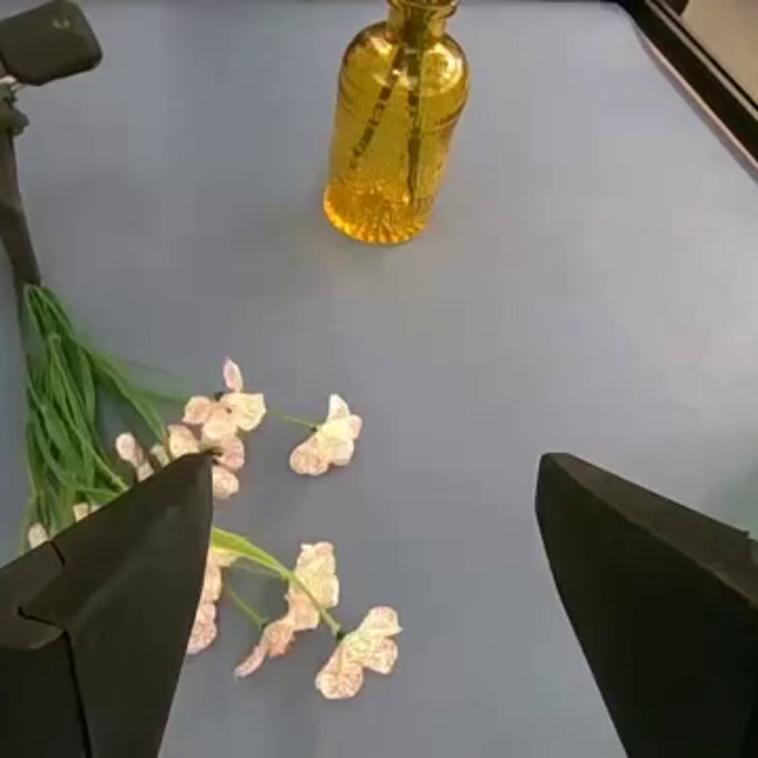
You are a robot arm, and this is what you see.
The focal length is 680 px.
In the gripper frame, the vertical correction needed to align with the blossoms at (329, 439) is 73 millimetres down.
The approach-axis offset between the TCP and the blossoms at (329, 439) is 169 millimetres.
